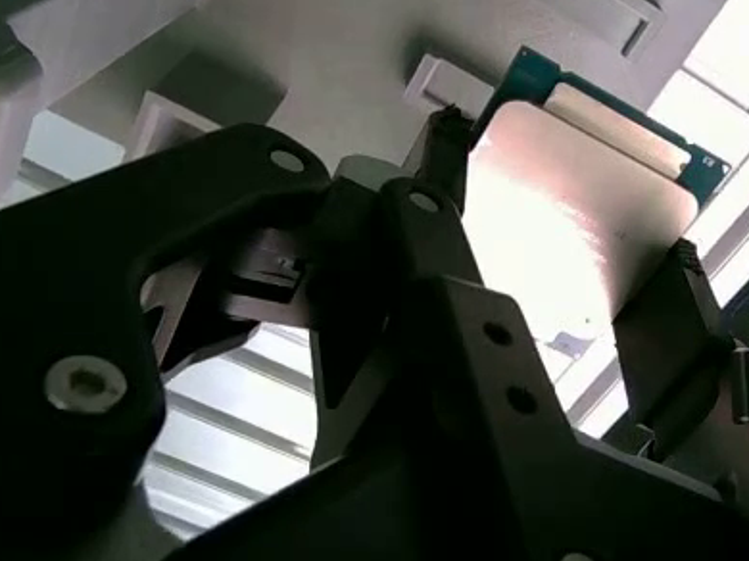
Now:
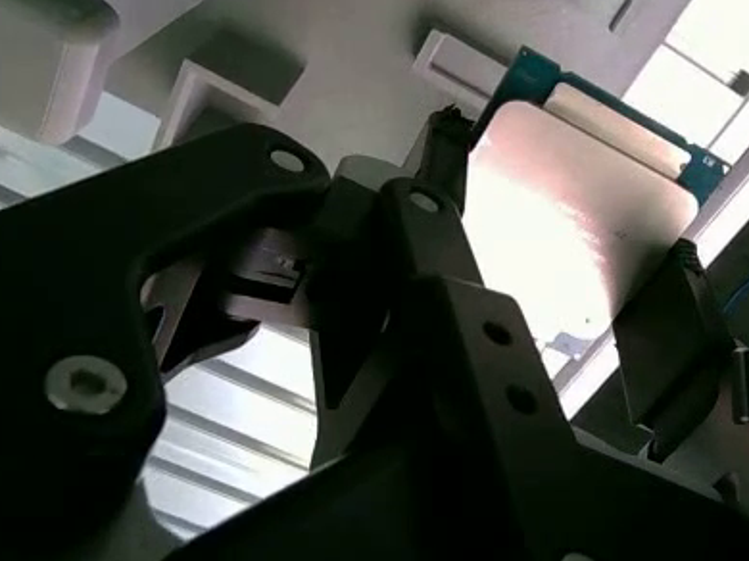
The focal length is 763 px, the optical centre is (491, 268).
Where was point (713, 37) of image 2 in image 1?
[735, 60]
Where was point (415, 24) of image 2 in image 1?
[407, 48]
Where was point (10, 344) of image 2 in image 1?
on the gripper
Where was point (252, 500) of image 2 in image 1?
hidden
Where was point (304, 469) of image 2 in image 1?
hidden
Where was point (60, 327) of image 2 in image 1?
on the gripper
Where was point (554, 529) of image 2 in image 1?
on the gripper
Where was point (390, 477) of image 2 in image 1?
on the gripper
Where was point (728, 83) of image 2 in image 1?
out of view
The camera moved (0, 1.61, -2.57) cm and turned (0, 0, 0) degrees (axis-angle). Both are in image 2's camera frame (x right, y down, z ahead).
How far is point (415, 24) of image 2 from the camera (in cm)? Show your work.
Match in image 1: (407, 48)
Lens distortion: small
Corrected for the turn = (407, 48) rotated by (0, 0, 0) degrees = (407, 48)
Disparity in y = 48 - 24 = 24 px
Pixels from centre = 48 - 268 = -220 px
Depth = (focal length * move down - pixels from centre * move ahead) / disparity = (763 * 1.61 - (-220) * (-2.57)) / 24 = (1228.43 - 565.4) / 24 = 663.03 / 24 = 27.6 cm
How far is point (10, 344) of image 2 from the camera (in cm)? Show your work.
Match in image 1: it moves with the camera, so can't triangulate
Depth by eye: about 6.5 cm
